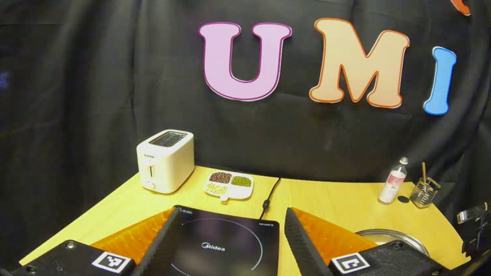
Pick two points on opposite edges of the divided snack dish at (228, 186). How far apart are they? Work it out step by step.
Actual size ≈ 15.2 cm
Edge pixels: (206, 182), (253, 190)
Apparent size = √((253 - 206)² + (190 - 182)²) = 48 px
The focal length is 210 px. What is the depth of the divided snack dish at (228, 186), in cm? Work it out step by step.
Depth = focal length × actual size / apparent size = 210 × 15.2 / 48 = 66.5 cm
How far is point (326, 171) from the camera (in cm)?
67.2
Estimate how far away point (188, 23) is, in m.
0.642
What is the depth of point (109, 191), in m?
0.742
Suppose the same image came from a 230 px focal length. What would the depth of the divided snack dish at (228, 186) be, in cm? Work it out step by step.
Depth = focal length × actual size / apparent size = 230 × 15.2 / 48 = 72.8 cm
